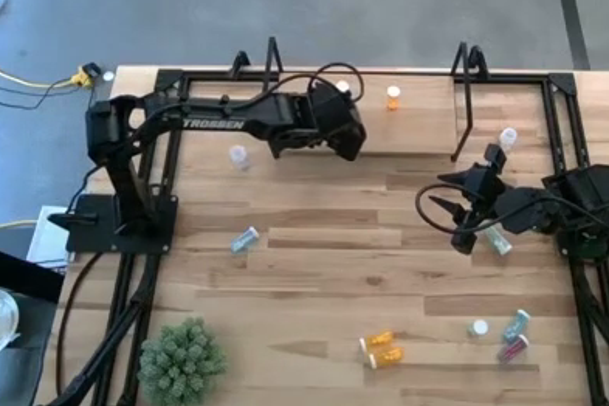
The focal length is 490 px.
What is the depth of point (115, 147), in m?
0.682
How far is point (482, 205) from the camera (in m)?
0.724
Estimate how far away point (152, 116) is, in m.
0.682
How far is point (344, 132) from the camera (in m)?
0.940
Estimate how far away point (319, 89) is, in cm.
92.2
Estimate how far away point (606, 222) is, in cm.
88.4
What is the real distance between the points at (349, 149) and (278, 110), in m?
0.204
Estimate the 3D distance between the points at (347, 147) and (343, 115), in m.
0.132
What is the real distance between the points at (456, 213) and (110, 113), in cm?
53.6
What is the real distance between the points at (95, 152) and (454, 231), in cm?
53.8
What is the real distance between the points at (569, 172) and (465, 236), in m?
0.179
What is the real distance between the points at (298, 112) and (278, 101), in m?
0.184
